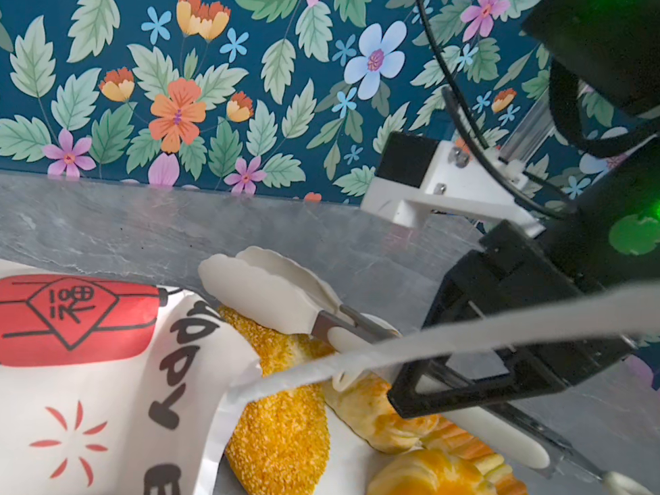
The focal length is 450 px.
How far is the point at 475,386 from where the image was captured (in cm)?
24.7

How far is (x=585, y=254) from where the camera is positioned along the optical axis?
231 mm

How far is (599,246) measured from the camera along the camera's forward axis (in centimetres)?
22.9

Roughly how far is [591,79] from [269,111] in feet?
1.428

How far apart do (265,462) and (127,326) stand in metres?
0.156

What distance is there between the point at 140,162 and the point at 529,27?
1.431ft

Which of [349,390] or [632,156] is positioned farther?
[349,390]

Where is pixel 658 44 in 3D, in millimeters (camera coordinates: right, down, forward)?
(109, -65, 217)

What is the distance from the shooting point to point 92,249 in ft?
1.297

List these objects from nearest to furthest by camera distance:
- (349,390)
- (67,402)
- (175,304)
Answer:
(67,402)
(175,304)
(349,390)

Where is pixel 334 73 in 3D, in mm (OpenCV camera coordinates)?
(-5, -206, 641)

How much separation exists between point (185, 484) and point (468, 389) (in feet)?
0.588

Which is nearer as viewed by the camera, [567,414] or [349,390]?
[349,390]

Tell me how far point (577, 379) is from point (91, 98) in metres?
0.483

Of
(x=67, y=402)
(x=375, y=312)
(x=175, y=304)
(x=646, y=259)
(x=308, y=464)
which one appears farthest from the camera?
(x=375, y=312)

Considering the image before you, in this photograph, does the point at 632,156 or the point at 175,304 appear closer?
the point at 175,304

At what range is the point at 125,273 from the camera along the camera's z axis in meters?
0.396

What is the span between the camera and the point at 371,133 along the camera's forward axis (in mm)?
739

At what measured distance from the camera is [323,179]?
2.418 ft

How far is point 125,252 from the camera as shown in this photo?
41.7 cm

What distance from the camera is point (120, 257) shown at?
0.409 m

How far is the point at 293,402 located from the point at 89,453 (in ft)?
0.593

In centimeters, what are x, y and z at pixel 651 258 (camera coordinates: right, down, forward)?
(11.6, 0.7, 22.3)
